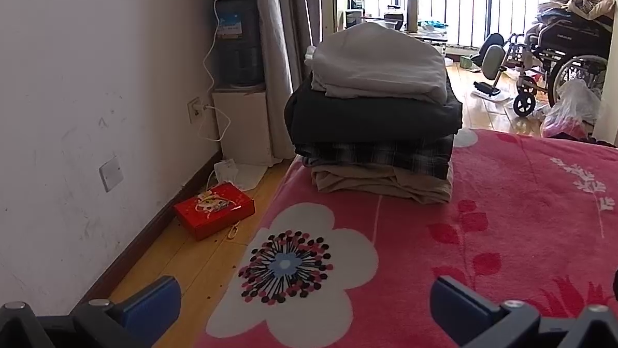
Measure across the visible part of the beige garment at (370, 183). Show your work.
Actual size: about 22.6 cm
Edge pixels: (315, 185), (452, 182)
Size in pixels = sqrt((452 - 315)^2 + (185 - 182)^2) = 137 px
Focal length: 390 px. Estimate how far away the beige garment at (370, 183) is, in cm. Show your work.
Distance = focal length * actual size / size in pixels = 390 * 22.6 / 137 = 64.3 cm
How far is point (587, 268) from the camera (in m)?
0.449
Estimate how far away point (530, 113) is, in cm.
210.3
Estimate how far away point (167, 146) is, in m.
1.343
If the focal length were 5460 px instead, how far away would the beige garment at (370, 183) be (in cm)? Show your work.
Distance = focal length * actual size / size in pixels = 5460 * 22.6 / 137 = 900.7 cm
